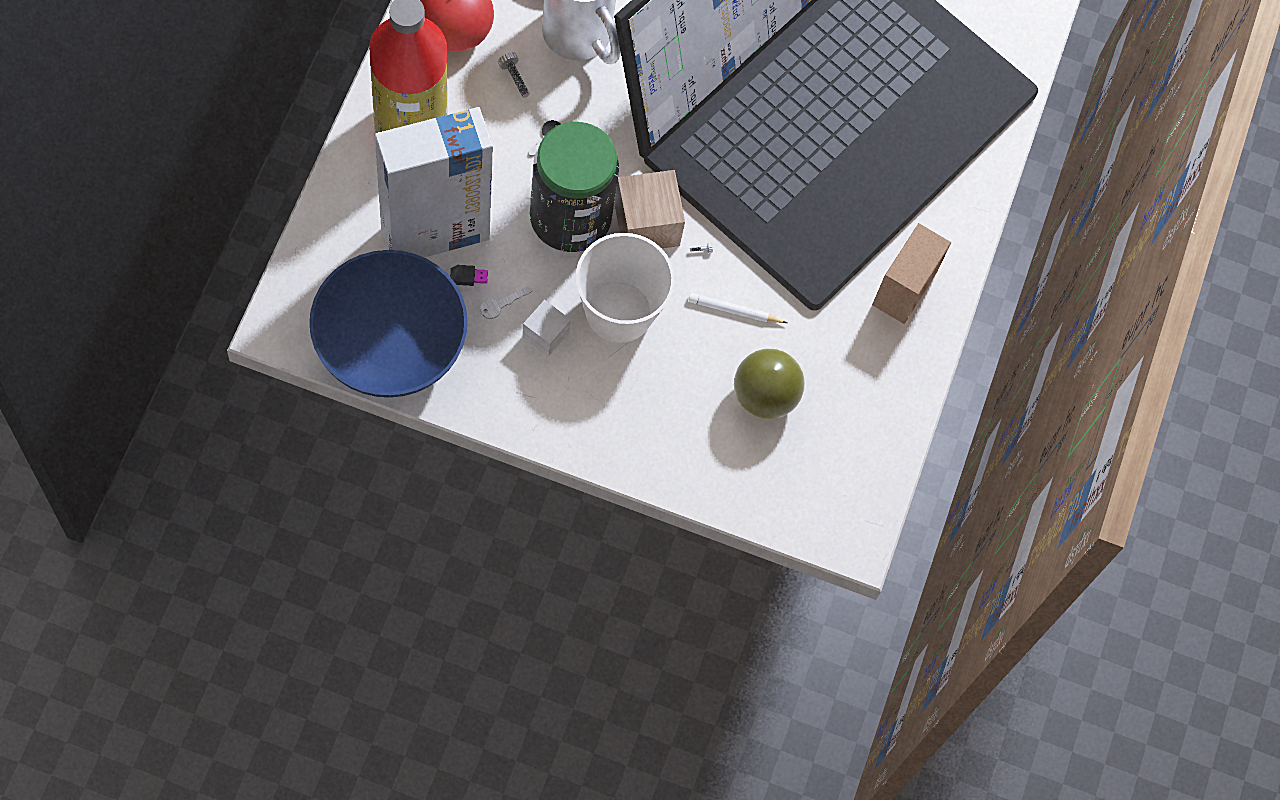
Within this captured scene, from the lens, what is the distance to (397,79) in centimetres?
202.8

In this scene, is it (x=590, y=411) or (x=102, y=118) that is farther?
(x=102, y=118)

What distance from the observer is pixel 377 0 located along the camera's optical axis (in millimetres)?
3236

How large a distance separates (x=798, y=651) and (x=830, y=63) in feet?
3.18

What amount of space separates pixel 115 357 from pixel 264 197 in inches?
16.66

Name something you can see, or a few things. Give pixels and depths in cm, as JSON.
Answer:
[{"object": "cube", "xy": [651, 207], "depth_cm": 211.1}, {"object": "ball", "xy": [769, 383], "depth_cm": 205.0}]

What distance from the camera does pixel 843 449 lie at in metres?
2.10

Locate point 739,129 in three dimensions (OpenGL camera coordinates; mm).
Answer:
(94, 255, -2191)

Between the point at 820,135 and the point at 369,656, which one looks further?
the point at 369,656

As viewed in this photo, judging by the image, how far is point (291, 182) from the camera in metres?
3.13

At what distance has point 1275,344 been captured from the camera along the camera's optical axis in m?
3.15

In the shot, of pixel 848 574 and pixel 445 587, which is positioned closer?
pixel 848 574

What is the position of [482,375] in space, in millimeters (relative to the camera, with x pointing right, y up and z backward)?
(-142, 22, -2098)

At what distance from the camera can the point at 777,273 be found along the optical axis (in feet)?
7.03

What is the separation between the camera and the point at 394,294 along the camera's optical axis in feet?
6.92

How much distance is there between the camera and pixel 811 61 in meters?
2.22

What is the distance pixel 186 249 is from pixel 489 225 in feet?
2.98

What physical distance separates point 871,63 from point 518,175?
358mm
